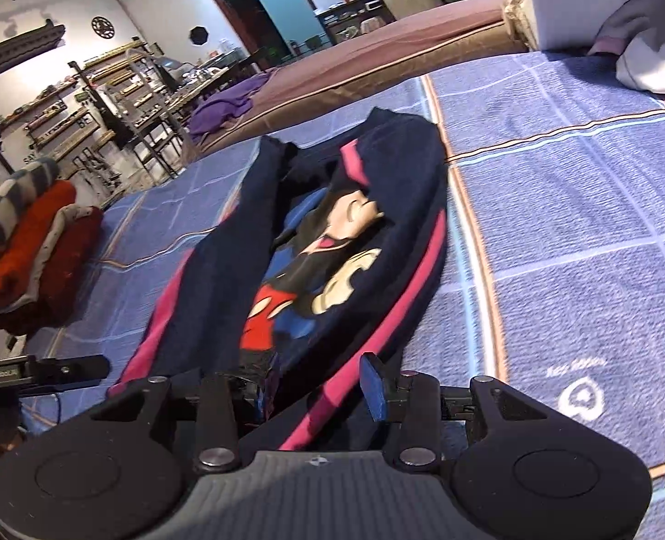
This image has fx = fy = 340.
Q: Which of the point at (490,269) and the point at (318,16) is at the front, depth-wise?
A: point at (490,269)
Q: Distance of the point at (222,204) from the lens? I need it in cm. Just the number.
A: 52.9
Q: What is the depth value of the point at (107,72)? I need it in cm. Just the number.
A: 300.2
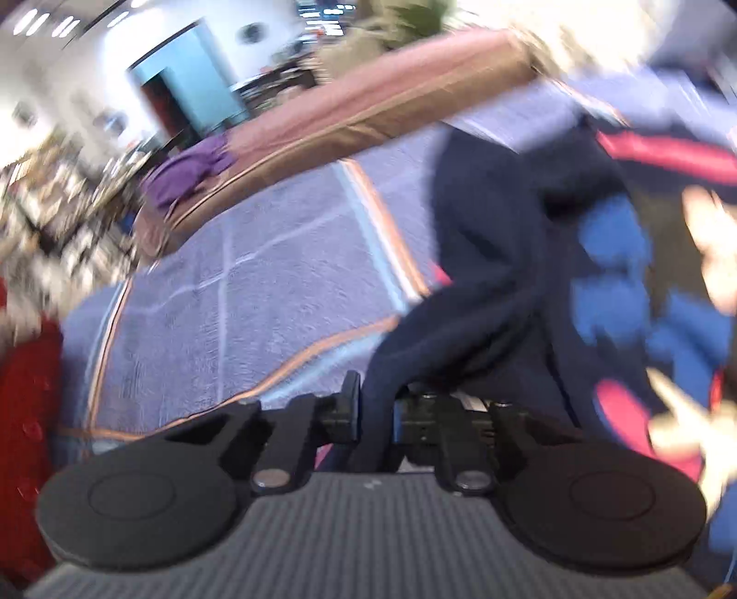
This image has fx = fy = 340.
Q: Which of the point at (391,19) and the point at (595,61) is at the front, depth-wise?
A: point at (595,61)
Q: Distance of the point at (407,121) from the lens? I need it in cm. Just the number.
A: 71.1
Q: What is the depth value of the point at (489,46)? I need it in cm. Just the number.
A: 72.1
